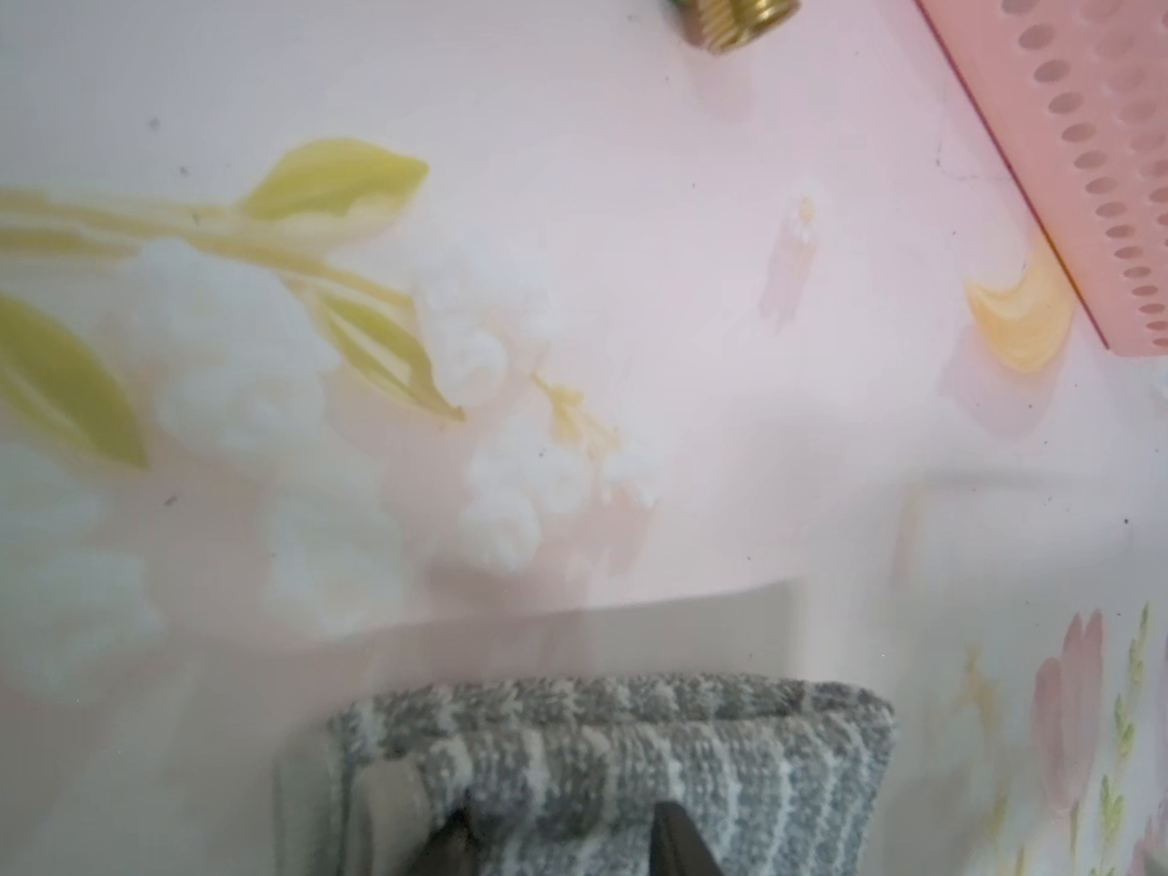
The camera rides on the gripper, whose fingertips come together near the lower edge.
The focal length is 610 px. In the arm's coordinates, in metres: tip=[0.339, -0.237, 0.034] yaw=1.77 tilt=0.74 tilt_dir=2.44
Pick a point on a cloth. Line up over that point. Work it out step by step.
Cloth: at (554, 758)
Going straight down, the gripper lands at: (553, 826)
Offset right in the image ≈ 0.001 m
Offset up in the image ≈ 0.010 m
Image right, in the arm's axes = (cos(yaw), sin(yaw)) = (cos(1.77), sin(1.77)) = (-0.198, 0.980)
Image up, in the arm's axes = (-sin(yaw), cos(yaw)) = (-0.980, -0.198)
Move = offset right × image right + offset up × image up = 0.001 × (-0.198, 0.980) + 0.010 × (-0.980, -0.198) = (-0.010, -0.001) m
New position = tip + move = (0.339, -0.237) + (-0.010, -0.001) = (0.329, -0.238) m
Length of the move = √((-0.010)² + (-0.001)²) = 0.010 m
Lined up to begin with (within 0.02 m)? 0.010 < 0.02, so yes
